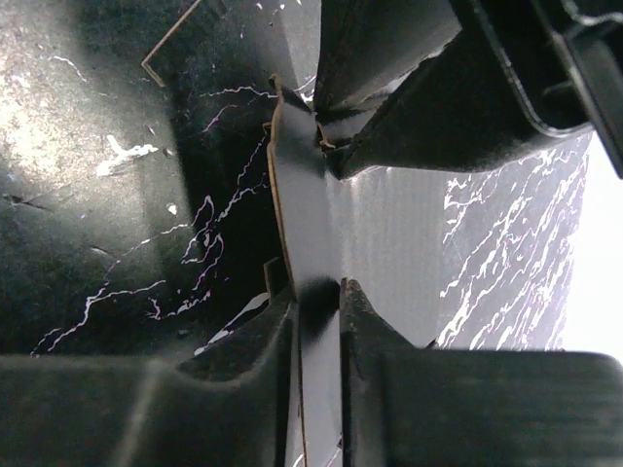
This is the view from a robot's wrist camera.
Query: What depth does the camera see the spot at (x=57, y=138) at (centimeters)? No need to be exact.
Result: 10 cm.
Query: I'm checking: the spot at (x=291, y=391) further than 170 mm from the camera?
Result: No.
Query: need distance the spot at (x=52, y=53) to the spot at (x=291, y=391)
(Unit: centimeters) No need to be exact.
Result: 9 cm.
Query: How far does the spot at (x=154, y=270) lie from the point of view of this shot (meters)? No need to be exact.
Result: 0.12 m.
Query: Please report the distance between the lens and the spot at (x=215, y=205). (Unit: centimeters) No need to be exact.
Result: 13 cm.
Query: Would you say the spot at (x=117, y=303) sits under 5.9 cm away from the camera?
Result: No.
